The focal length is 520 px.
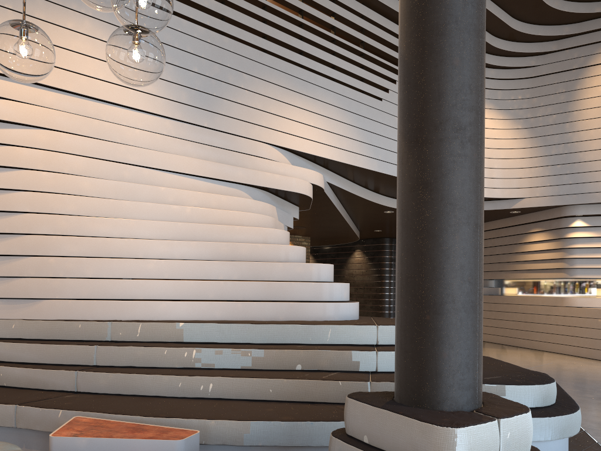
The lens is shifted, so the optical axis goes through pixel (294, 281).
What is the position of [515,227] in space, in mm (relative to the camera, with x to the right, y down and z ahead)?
(4541, -1108, 10627)

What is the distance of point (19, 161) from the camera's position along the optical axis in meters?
4.27

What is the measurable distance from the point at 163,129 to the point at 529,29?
705 cm

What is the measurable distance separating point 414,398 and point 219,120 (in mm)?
4264

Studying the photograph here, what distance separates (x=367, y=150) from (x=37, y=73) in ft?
20.2

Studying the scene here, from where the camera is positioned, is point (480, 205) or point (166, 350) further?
point (166, 350)

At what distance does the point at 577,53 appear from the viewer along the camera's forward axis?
889 cm

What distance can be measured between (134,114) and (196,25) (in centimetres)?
127

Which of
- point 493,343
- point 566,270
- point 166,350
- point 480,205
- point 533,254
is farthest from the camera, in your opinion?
point 493,343

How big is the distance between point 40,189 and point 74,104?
83 centimetres

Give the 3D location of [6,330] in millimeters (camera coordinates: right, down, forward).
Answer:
(-2416, 414, 4344)

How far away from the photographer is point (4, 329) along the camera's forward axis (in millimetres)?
4346

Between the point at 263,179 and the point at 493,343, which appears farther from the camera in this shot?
the point at 493,343

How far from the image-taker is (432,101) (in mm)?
2151

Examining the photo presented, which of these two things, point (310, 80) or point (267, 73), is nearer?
point (267, 73)

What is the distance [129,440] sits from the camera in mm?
2827

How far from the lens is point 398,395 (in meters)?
2.26

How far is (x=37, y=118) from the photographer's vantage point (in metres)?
4.33

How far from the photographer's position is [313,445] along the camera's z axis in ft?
10.7

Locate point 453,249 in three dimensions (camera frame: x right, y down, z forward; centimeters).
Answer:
(66, -13, 213)

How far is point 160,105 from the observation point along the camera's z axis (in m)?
5.09

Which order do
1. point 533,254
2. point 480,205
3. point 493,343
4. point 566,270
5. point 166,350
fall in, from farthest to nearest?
point 493,343, point 533,254, point 566,270, point 166,350, point 480,205

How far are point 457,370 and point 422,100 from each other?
113 cm
